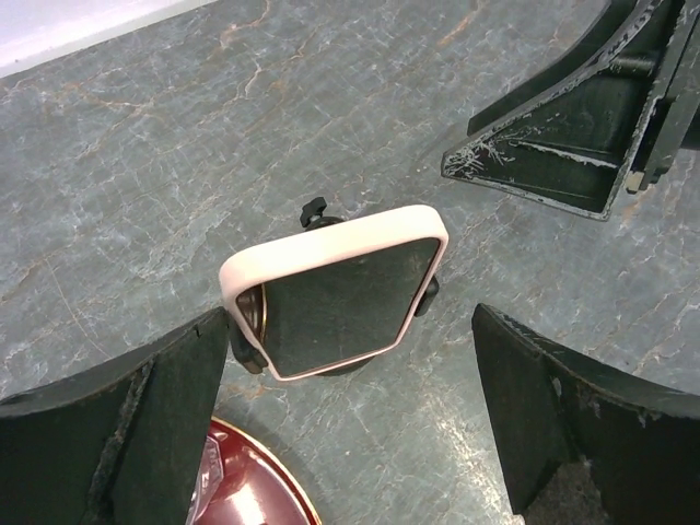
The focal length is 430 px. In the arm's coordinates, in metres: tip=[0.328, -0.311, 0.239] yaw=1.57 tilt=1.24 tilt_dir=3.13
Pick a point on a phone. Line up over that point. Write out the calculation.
Phone: pixel (334, 289)
Spot straight below the gripper: (347, 348)
Offset right in the image ≈ -0.006 m
Offset up in the image ≈ 0.009 m
Image right, in the arm's axes = (cos(yaw), sin(yaw)) = (cos(1.57), sin(1.57)) = (0.001, 1.000)
Image up, in the arm's axes = (-sin(yaw), cos(yaw)) = (-1.000, 0.001)
Move = offset right · image right + offset up · image up = -0.006 · (0.001, 1.000) + 0.009 · (-1.000, 0.001) = (-0.009, -0.006) m
Goal = tip + move = (0.328, -0.311) + (-0.009, -0.006) = (0.319, -0.317) m
Distance to move = √((-0.009)² + (-0.006)²) = 0.011 m
Already lined up (within 0.02 m)? 0.011 < 0.02, so yes
